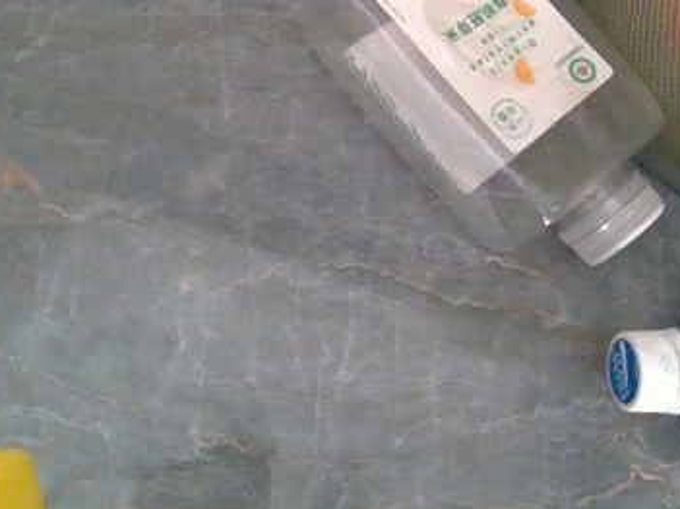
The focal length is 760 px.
To get the white label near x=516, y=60 over to the white cap near x=653, y=368, would it have to go right or left in the image?
(A) right (B) left

A

To reach the white cap near x=653, y=368, does the bottle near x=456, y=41 need to go left or right, judging by the image?
(A) left (B) right

B

Should the white cap near x=653, y=368 go down or up in the frame in order to reach the white label?
(A) up (B) down

A

